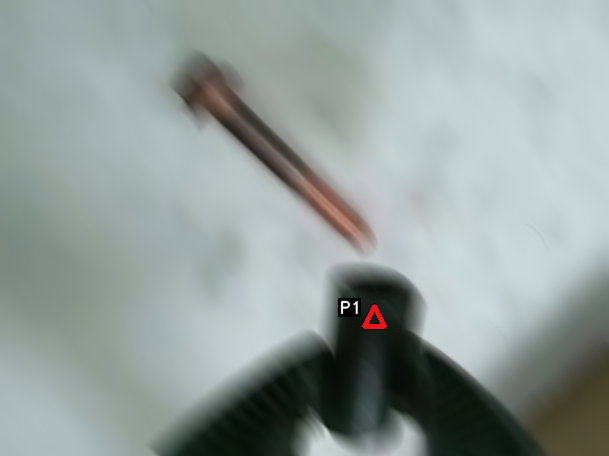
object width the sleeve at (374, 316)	2 centimetres.
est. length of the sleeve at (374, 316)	4 centimetres.
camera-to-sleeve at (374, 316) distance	12 centimetres.
